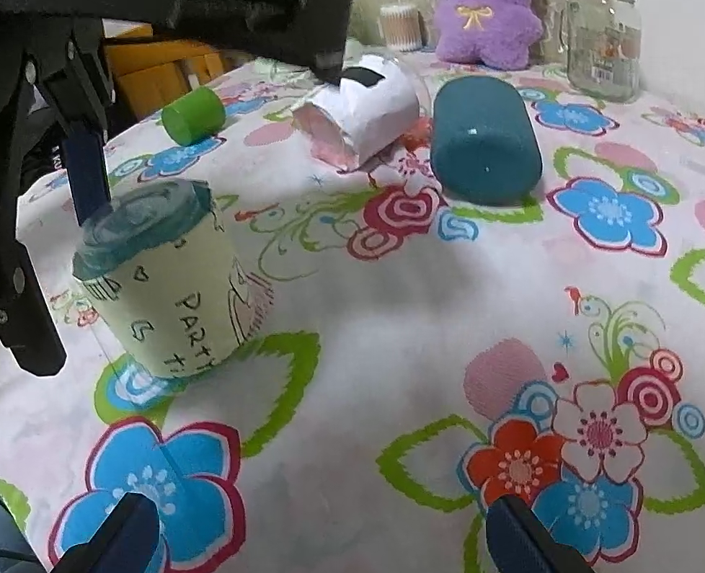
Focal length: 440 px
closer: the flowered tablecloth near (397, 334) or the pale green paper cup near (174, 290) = pale green paper cup
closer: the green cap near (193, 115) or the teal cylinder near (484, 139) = teal cylinder
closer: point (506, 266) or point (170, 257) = point (170, 257)
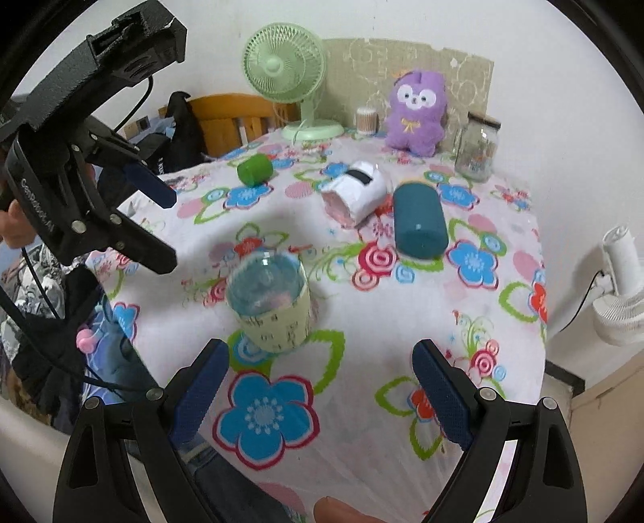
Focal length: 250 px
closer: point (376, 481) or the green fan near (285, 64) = point (376, 481)
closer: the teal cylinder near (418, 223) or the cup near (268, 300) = cup
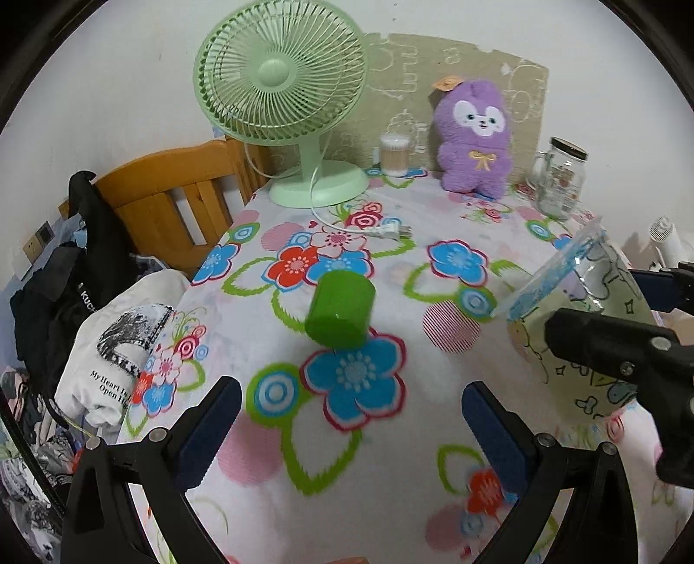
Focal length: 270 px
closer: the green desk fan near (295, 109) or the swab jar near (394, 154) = green desk fan
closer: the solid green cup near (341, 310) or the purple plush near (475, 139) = solid green cup
